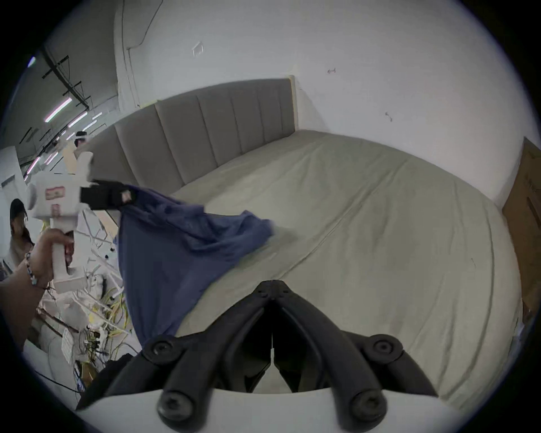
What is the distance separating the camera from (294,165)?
56.2cm

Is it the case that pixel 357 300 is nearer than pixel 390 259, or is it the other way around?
pixel 357 300

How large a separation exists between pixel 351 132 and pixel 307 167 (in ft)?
1.73

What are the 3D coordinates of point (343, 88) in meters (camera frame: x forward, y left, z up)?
(0.636, -0.402, 0.706)

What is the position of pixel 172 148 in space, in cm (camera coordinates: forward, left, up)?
(49.2, 36.6, 25.3)

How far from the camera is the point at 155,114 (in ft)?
1.27

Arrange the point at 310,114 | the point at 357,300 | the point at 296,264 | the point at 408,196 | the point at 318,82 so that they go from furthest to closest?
1. the point at 310,114
2. the point at 318,82
3. the point at 408,196
4. the point at 296,264
5. the point at 357,300

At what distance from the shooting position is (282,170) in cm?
54.5

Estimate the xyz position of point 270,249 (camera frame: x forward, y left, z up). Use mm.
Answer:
(310, 1, -64)

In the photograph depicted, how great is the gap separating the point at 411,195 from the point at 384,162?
0.23 metres

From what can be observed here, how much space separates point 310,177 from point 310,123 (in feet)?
2.20

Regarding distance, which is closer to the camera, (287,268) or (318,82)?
(287,268)

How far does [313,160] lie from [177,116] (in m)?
0.54

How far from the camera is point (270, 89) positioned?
0.69 m

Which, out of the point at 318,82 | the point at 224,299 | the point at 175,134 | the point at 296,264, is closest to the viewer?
the point at 224,299

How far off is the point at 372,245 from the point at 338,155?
452 mm

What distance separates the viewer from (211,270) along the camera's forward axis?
284mm

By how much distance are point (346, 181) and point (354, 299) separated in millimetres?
353

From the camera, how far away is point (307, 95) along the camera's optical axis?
804 millimetres

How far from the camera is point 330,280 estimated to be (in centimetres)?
24.4

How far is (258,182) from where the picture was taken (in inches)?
19.88

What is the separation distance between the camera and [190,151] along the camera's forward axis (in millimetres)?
549
